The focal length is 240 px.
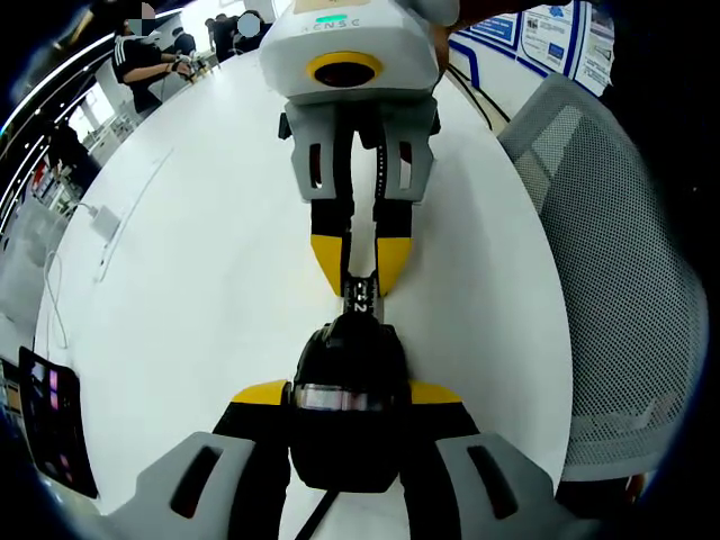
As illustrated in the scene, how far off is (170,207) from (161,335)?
7.13 inches

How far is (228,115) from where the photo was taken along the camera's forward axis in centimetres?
35.4

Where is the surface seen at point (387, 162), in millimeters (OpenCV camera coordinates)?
(19, -65, 127)

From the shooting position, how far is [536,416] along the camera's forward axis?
13.0 cm

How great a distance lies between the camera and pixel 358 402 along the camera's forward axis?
7.7 cm

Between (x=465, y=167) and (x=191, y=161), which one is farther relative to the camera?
(x=191, y=161)

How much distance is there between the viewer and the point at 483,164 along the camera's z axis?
23.6 centimetres

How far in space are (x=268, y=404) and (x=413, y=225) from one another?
180mm

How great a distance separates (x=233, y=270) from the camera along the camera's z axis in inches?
7.59

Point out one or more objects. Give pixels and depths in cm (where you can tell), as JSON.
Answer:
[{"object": "mesh chair", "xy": [608, 246]}, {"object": "black tape measure case", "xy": [350, 397], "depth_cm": 7.7}]

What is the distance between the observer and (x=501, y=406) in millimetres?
139

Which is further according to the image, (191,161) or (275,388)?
(191,161)

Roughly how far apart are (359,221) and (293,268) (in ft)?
0.239

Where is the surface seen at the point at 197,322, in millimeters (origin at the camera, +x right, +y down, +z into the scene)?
(-137, 42, 173)

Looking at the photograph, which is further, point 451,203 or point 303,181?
point 451,203

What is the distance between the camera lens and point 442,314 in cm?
17.3

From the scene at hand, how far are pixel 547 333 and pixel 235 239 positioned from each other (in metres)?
0.304

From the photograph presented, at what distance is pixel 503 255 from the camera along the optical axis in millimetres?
187
